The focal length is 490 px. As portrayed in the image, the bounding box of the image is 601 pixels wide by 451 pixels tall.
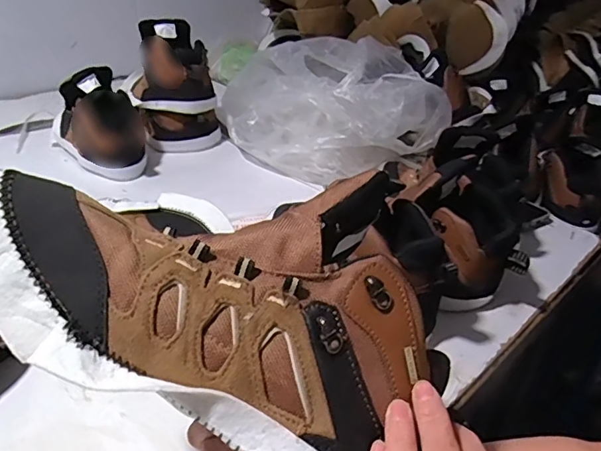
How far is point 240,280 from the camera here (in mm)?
245

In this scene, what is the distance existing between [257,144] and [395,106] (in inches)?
10.92

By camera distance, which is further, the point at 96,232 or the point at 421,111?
the point at 421,111

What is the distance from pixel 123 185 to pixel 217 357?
2.252 ft

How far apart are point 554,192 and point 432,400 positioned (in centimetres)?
78.8

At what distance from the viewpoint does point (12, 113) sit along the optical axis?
1.053 m

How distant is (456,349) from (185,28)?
774 millimetres

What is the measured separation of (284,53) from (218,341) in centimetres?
82.3

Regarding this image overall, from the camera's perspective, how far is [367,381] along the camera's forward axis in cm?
24.8

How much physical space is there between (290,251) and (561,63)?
4.924ft

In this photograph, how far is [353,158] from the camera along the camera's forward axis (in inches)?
33.30

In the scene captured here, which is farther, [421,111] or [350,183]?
[421,111]

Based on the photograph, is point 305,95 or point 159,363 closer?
point 159,363

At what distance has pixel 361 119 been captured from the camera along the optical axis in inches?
30.51

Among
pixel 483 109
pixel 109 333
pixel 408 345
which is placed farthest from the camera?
pixel 483 109

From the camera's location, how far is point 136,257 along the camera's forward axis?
0.799ft

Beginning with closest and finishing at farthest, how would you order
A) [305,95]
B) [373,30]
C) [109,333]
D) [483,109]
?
[109,333] < [305,95] < [483,109] < [373,30]

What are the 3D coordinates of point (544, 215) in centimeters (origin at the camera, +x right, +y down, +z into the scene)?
(39.9, -1.7, 80.2)

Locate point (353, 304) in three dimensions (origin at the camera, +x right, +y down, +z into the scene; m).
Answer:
(0.027, 0.041, 0.253)

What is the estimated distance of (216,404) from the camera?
0.233 metres

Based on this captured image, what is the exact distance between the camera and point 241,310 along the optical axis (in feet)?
0.790

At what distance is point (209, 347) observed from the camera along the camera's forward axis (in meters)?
0.236

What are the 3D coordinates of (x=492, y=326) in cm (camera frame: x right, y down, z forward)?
(23.4, 12.3, 59.7)
